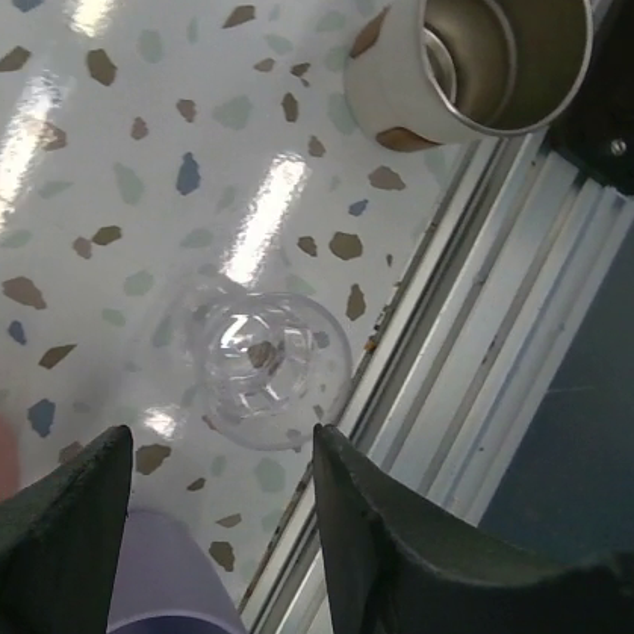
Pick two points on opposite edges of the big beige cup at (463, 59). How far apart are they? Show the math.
Physical size ≈ 10.2 cm
Edge pixels: (350, 59), (589, 59)
Size in the image = 589 − 350 = 239 px
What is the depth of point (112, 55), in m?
0.265
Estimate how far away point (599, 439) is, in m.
0.368
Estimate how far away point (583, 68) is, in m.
0.233
